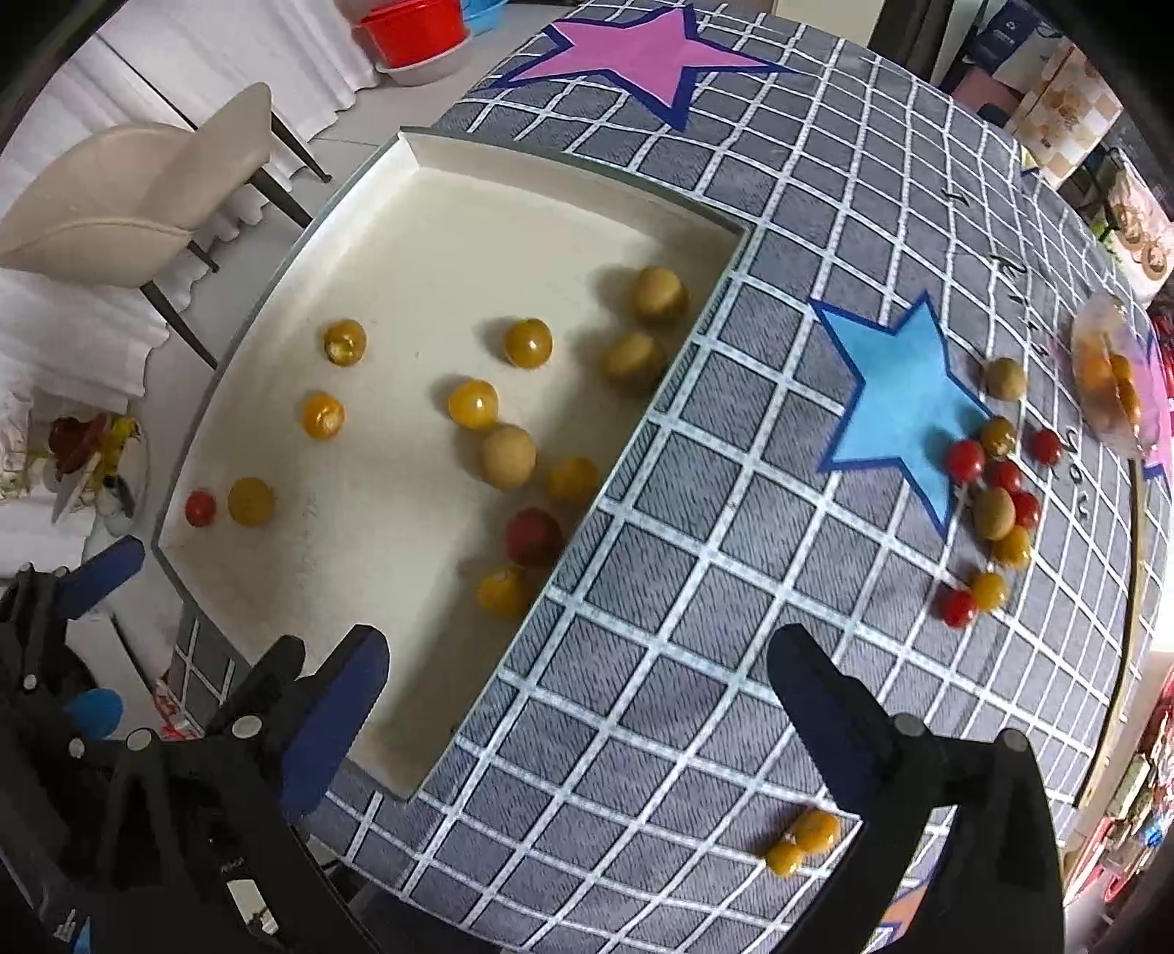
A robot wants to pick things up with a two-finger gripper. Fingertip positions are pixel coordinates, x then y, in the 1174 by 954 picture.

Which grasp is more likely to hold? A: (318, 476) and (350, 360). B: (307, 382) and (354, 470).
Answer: B

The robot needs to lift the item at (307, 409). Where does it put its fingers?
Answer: [[291, 415], [379, 428]]

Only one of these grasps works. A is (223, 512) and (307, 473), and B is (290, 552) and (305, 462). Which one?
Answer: A

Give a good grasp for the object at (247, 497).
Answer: [[259, 546], [268, 460]]

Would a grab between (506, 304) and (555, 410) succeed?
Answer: Yes

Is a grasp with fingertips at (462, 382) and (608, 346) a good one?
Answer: No

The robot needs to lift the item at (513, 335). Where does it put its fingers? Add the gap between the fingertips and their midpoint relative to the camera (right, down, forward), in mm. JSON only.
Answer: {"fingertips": [[506, 381], [561, 326]], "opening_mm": 35, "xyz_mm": [-19, -65, 190]}

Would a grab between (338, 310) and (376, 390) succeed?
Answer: Yes

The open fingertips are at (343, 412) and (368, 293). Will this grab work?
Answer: No

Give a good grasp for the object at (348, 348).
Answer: [[329, 385], [381, 314]]

